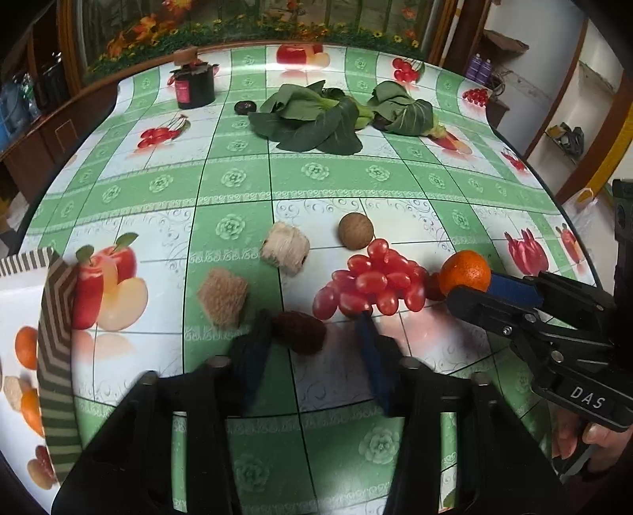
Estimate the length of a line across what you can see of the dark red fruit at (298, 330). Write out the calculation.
True size ≈ 2.1 cm
Edge pixels: (291, 350), (305, 313)
Size in the image = √((305 - 291)² + (350 - 313)²) = 40 px
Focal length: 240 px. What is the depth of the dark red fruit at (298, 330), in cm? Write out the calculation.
Distance = focal length · true size / size in the image = 240 · 2.1 / 40 = 12.6 cm
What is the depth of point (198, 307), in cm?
12.7
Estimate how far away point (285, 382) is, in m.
0.113
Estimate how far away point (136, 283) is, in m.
0.128
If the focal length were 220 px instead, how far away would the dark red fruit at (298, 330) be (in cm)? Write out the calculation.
Distance = focal length · true size / size in the image = 220 · 2.1 / 40 = 11.6 cm
